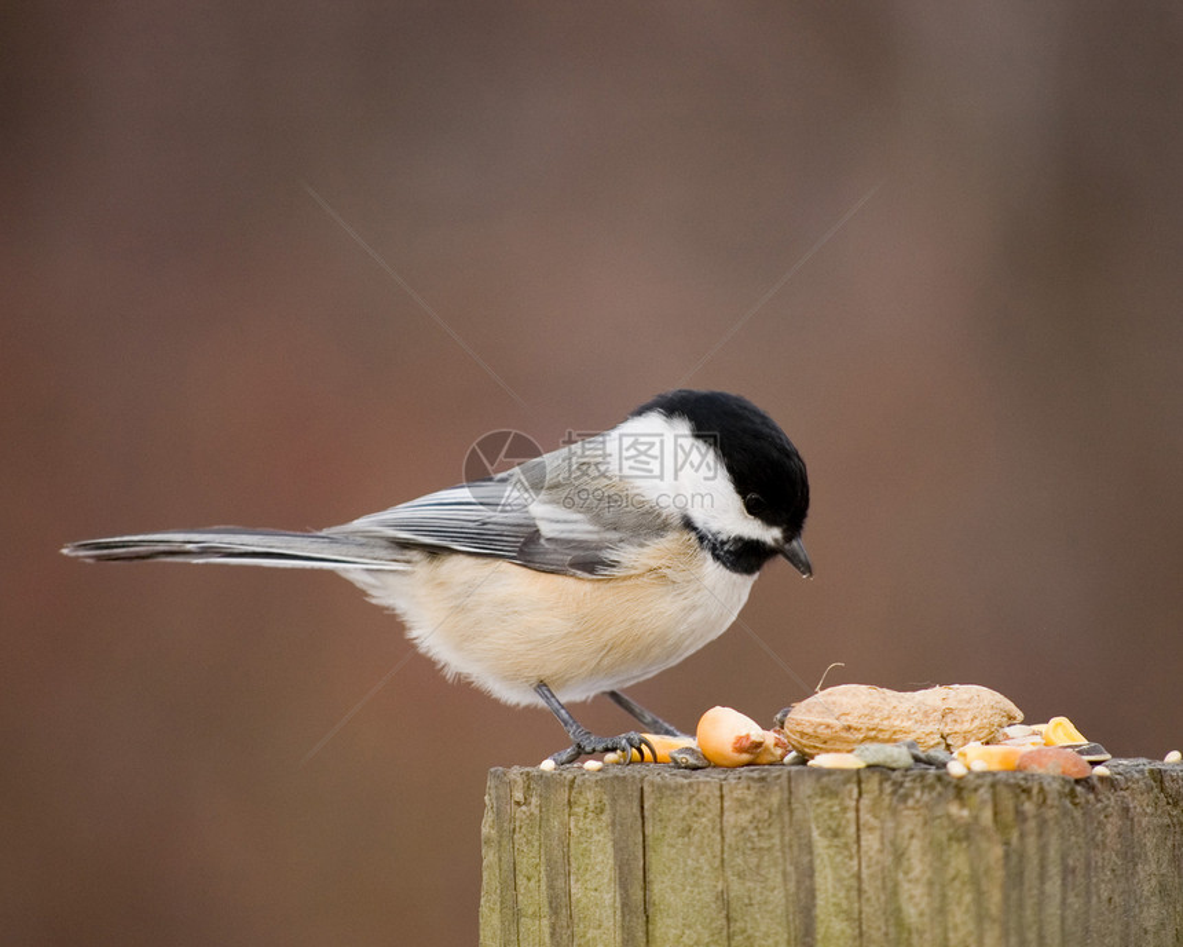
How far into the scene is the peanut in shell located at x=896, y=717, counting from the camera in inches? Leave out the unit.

10.5

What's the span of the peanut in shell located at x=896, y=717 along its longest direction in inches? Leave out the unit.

1.5

